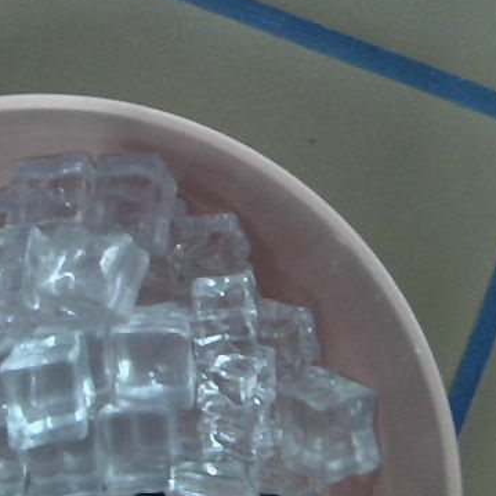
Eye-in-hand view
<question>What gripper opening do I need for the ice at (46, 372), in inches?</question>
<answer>approx. 1.0 inches</answer>
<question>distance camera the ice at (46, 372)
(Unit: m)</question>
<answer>approx. 0.182 metres</answer>
